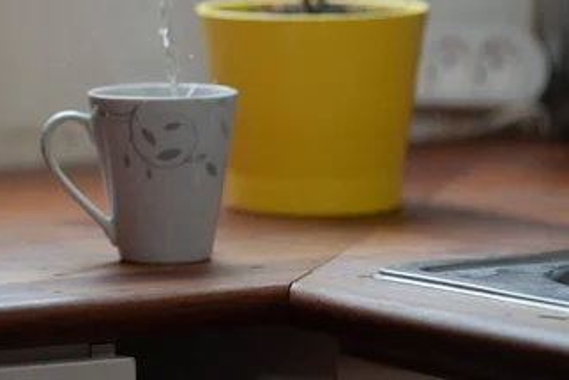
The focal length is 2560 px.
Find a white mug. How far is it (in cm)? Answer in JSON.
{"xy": [154, 167], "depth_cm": 152.7}
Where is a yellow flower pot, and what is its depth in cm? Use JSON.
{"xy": [317, 101], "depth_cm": 168.3}
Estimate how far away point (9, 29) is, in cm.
190.5
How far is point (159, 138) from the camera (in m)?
1.524
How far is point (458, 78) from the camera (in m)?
2.020
